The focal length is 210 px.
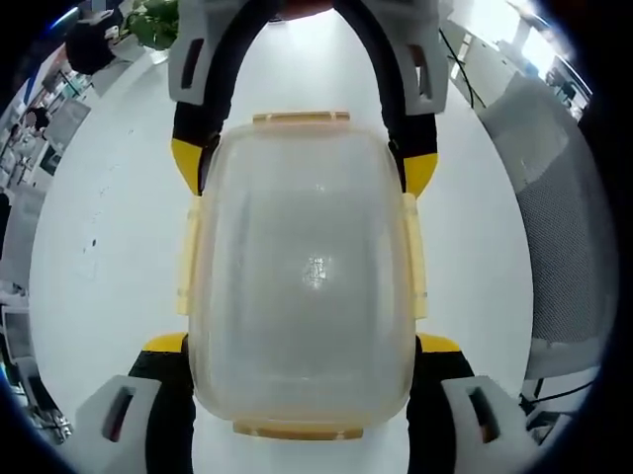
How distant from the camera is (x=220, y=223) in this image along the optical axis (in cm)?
16.5

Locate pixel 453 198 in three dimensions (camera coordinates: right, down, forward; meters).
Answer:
(0.147, -0.042, 0.177)

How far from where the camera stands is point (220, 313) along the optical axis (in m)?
0.15

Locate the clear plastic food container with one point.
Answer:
(302, 267)

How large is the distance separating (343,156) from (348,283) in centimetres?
11.2

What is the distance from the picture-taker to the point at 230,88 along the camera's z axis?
0.08 meters

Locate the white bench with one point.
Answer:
(109, 247)

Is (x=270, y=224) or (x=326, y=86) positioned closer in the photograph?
(x=270, y=224)

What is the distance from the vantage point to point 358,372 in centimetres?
14.0

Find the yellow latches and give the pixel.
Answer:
(413, 257)

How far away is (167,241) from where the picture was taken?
0.562ft

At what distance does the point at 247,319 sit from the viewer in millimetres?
154

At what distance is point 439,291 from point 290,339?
13.1 cm

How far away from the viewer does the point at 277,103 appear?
0.22 meters

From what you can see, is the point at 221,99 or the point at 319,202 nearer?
the point at 221,99

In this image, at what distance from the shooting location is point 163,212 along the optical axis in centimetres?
18.0

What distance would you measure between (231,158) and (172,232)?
92mm

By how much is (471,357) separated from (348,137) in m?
0.24

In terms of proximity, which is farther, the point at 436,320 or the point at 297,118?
the point at 297,118

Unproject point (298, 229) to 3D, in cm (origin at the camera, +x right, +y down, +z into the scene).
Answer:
(-1.0, -0.8, 16.9)
